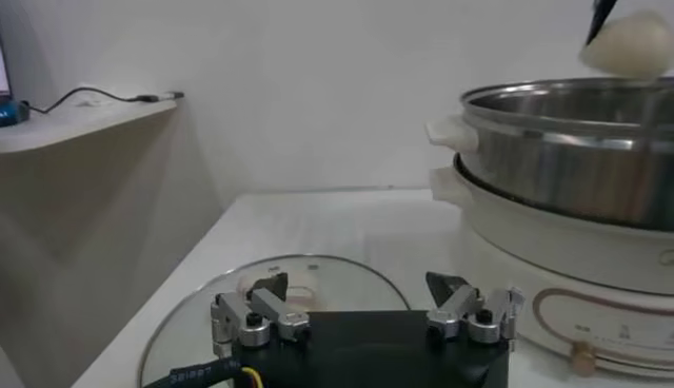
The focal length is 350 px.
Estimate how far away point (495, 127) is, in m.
0.299
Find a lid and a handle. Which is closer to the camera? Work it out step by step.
Lid: pixel (333, 283), depth ≈ 44.2 cm
Handle: pixel (450, 134), depth ≈ 34.2 cm
Depths: 34.2 < 44.2
Closer: handle
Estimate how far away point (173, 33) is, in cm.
64.0
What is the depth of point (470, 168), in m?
0.359
